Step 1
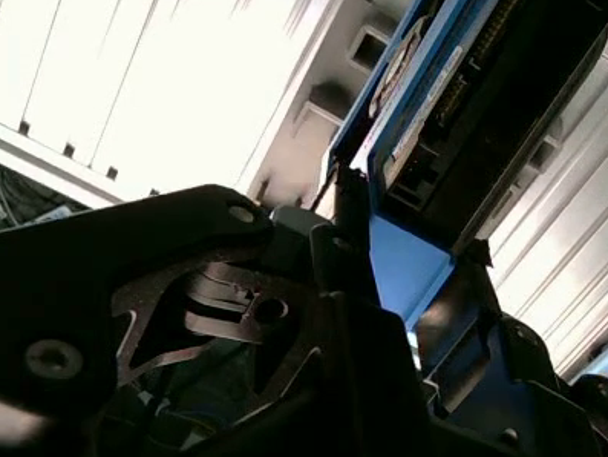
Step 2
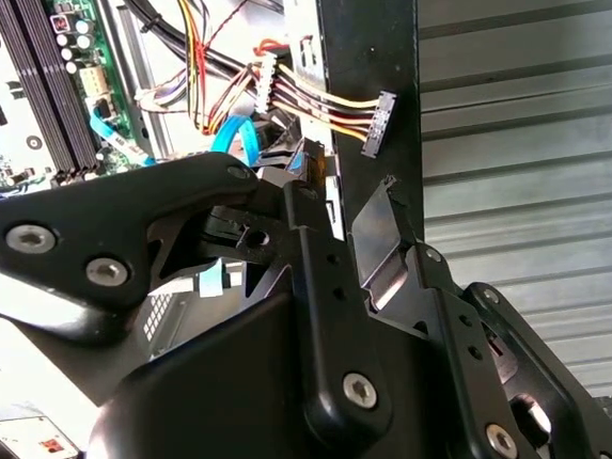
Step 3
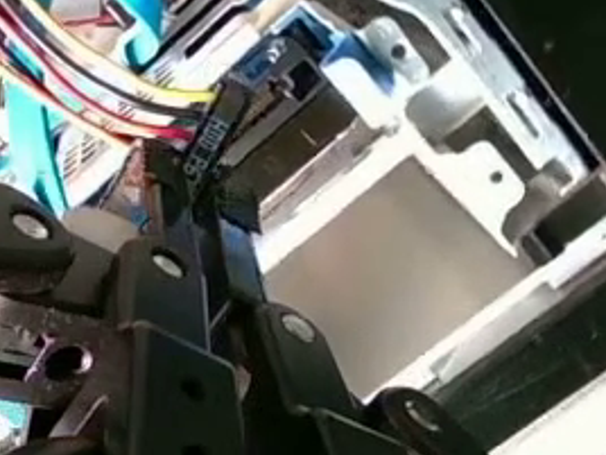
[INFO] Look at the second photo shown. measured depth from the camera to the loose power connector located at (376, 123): 15.8 centimetres
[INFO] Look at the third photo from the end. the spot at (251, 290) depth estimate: 11.2 centimetres
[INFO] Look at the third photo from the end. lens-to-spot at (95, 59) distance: 51.6 centimetres
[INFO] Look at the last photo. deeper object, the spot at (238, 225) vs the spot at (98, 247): The spot at (238, 225)
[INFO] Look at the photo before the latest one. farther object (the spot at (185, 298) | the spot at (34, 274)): The spot at (185, 298)
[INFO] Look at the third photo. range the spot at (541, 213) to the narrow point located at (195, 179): 8.0 centimetres
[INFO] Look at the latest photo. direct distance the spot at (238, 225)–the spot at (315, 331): 3.0 centimetres
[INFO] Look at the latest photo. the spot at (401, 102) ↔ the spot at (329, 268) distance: 12.7 centimetres
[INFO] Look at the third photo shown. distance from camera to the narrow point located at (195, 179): 15.8 centimetres
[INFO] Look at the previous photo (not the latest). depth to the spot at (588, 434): 8.3 centimetres
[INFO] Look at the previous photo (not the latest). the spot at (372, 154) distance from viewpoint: 16.2 centimetres
